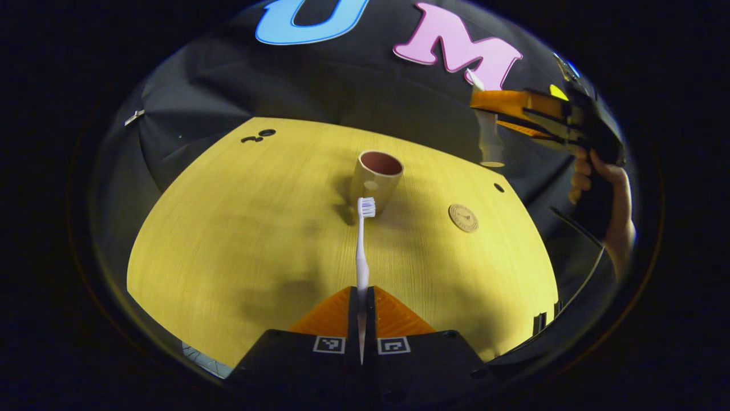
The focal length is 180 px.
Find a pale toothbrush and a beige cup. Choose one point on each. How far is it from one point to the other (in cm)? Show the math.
Pale toothbrush: pixel (366, 203), depth ~ 17.5 cm
Beige cup: pixel (378, 167), depth ~ 32.2 cm
Offset across the image ~ 8.4 cm
Depth offset = 32.2 - 17.5 = 14.7 cm
Distance = sqrt(offset across the image**2 + depth offset**2) = sqrt(8.4**2 + 14.7**2) = 16.9 cm
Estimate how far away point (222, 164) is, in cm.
31.3
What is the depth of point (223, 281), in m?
0.18
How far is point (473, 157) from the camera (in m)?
0.60
